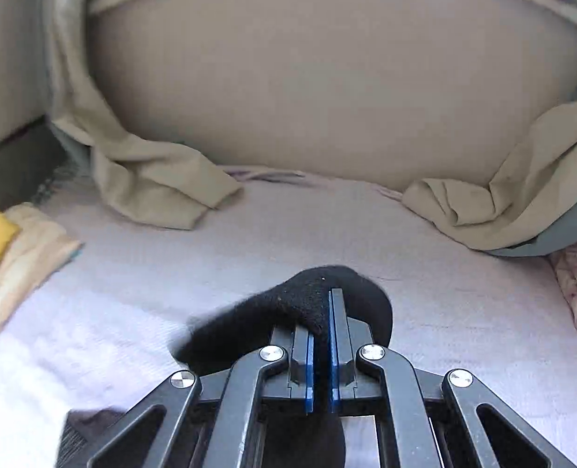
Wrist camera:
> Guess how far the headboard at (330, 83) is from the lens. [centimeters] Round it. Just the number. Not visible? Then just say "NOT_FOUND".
51
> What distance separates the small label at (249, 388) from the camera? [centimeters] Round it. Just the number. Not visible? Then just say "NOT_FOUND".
NOT_FOUND
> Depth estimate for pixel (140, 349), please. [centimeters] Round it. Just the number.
34
